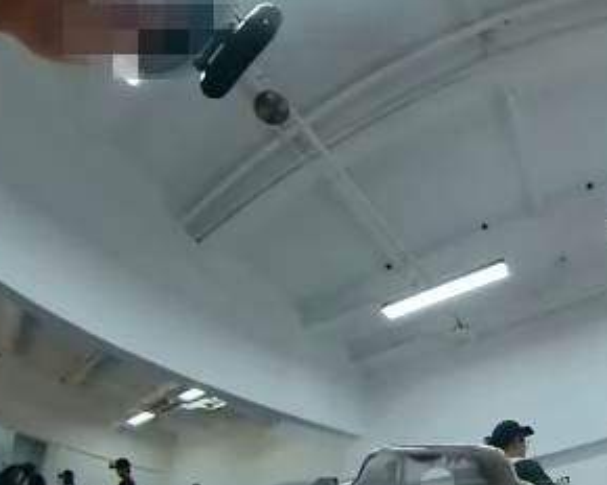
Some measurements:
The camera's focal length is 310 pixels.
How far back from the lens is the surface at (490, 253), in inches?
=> 105.6 inches
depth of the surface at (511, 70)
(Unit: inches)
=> 66.5 inches
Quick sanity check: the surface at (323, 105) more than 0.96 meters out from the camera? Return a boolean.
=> True
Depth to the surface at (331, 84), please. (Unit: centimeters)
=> 217.0 centimeters
